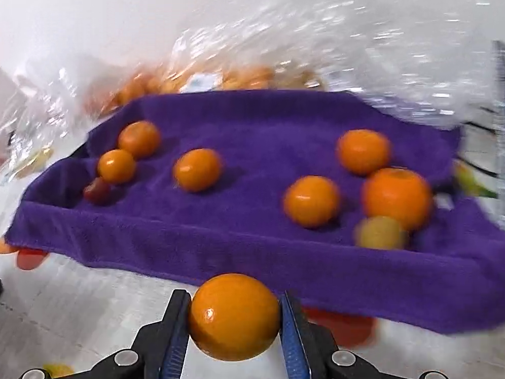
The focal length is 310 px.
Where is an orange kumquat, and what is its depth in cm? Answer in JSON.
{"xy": [235, 316], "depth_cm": 10.3}
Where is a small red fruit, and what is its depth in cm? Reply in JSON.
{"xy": [97, 192], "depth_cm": 24.5}
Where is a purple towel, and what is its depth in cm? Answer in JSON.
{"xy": [254, 199], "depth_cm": 22.8}
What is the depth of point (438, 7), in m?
0.195
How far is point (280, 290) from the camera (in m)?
0.161
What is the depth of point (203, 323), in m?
0.104
